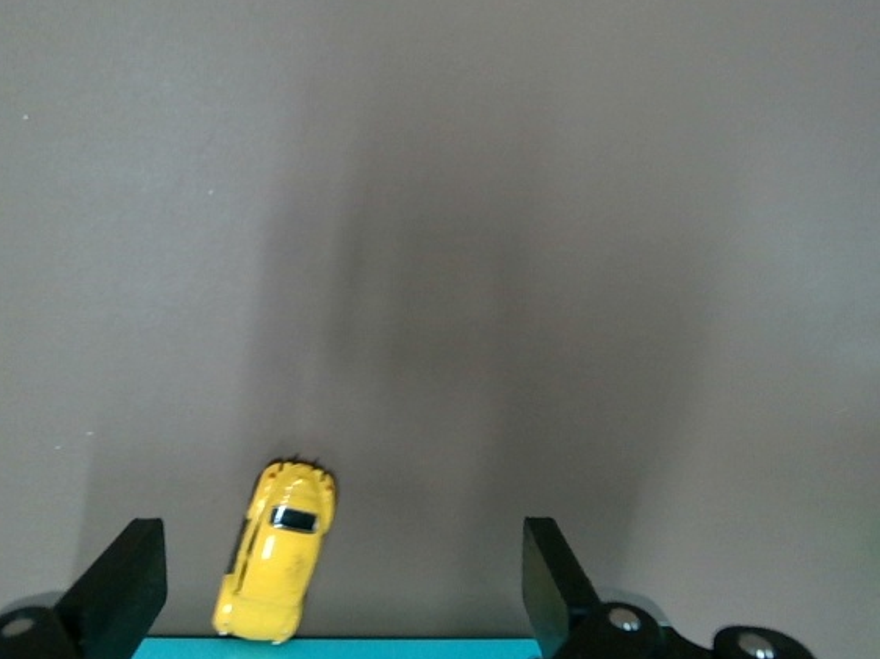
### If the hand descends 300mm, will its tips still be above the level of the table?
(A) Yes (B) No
(B)

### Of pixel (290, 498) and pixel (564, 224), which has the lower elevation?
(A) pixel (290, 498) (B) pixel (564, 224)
(B)

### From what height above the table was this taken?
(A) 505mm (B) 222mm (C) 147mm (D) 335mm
(D)

